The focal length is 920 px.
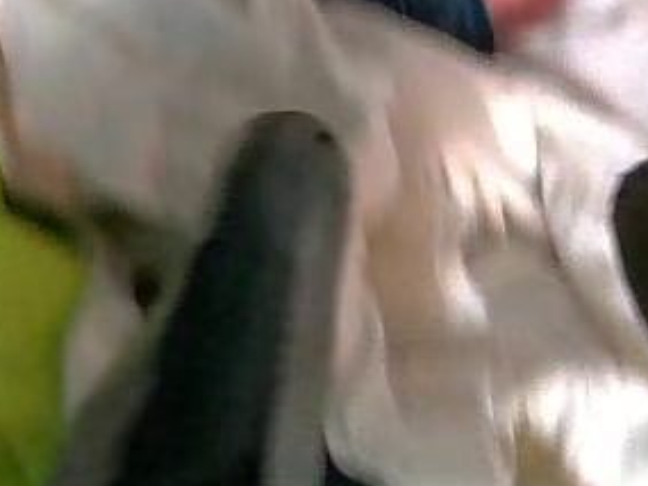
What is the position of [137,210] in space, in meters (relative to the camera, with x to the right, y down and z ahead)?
(-0.037, -0.007, 0.189)

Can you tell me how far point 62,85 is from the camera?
0.619 ft

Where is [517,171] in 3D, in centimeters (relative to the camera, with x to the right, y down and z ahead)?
(4.8, -1.8, 22.6)

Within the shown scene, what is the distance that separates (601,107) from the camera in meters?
0.24

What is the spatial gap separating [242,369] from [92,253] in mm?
140

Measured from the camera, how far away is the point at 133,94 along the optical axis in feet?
0.62

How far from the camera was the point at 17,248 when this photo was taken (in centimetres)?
19.4

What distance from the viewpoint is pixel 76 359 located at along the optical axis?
0.631 ft

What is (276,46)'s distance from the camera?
19.7 centimetres

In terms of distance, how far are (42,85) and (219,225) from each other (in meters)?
0.12

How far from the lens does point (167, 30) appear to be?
7.55 inches

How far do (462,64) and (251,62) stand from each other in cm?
6.1

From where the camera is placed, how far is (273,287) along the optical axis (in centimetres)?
7.0

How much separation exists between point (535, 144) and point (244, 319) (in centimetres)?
17.6

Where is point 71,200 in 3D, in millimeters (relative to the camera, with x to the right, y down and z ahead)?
(-51, -9, 193)

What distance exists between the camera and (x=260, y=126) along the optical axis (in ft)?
0.34

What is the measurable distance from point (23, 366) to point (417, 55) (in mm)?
112
